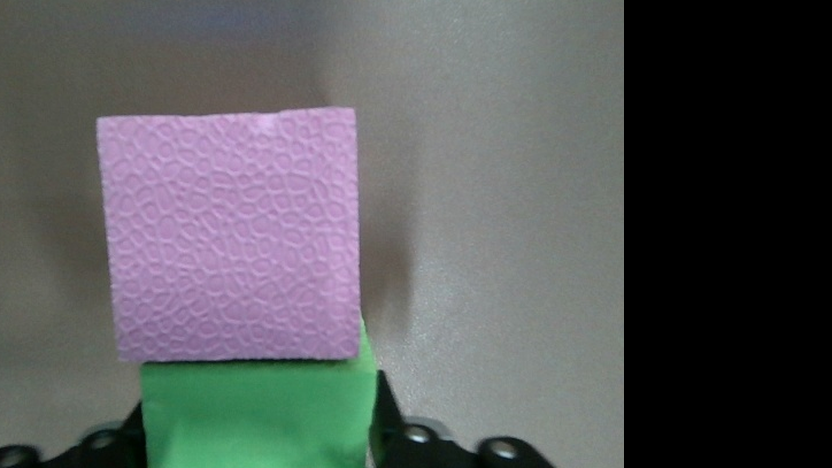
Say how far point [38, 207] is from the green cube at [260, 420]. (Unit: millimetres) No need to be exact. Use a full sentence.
Taking depth into account, point [38, 207] and the green cube at [260, 420] are 121 mm apart.
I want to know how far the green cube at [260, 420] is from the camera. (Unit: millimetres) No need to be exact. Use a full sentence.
The distance between the lens and the green cube at [260, 420] is 110 mm.
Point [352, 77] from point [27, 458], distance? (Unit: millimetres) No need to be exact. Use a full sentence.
Point [352, 77] and point [27, 458] are 147 mm apart.
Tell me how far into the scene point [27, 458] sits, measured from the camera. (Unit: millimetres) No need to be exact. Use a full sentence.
Point [27, 458] is at a depth of 102 mm.
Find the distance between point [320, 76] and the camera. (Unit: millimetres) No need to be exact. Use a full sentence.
Point [320, 76] is at a depth of 159 mm.
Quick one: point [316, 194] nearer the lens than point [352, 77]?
yes
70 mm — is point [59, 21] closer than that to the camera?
no
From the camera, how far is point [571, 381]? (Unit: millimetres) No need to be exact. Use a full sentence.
From the lens, point [571, 381] is about 176 mm away.
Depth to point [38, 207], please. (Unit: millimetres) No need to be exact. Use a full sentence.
Point [38, 207] sits 166 mm from the camera.
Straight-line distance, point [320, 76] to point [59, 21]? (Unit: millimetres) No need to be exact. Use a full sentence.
Point [320, 76] and point [59, 21] sit about 97 mm from each other.
